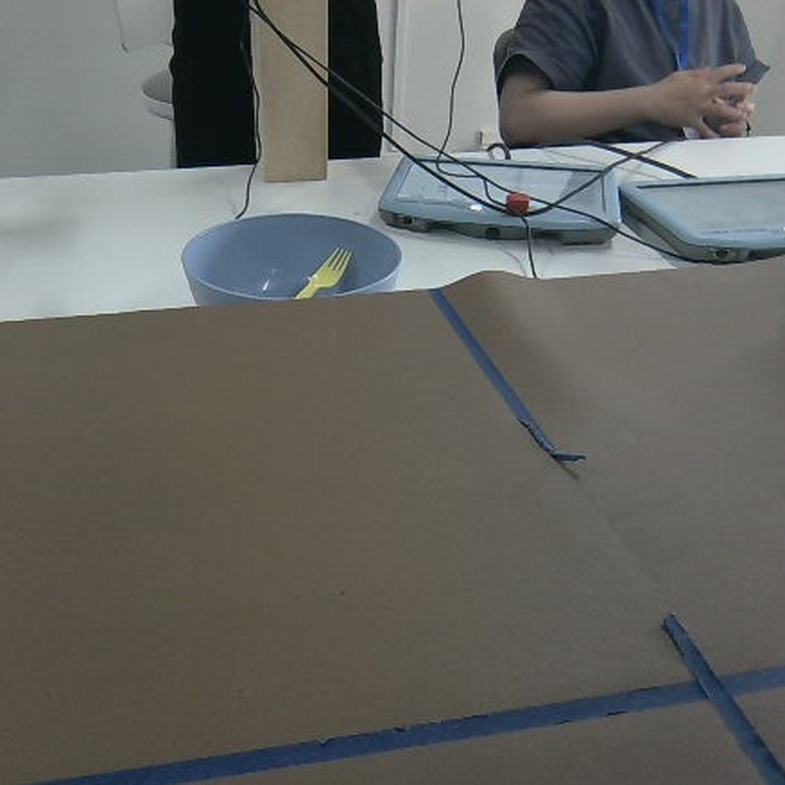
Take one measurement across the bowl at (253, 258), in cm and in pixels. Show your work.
True size ≈ 19.3 cm
Opposite edges: (184, 265), (396, 247)
Size in the image = sqrt((396 - 184)^2 + (265 - 247)^2) = 213 px
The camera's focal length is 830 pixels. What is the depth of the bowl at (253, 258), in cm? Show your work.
Depth = focal length * true size / size in the image = 830 * 19.3 / 213 = 75.2 cm
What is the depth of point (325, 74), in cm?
110.1
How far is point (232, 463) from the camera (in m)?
0.479
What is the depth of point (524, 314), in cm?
62.9
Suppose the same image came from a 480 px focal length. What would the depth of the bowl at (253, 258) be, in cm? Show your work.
Depth = focal length * true size / size in the image = 480 * 19.3 / 213 = 43.5 cm
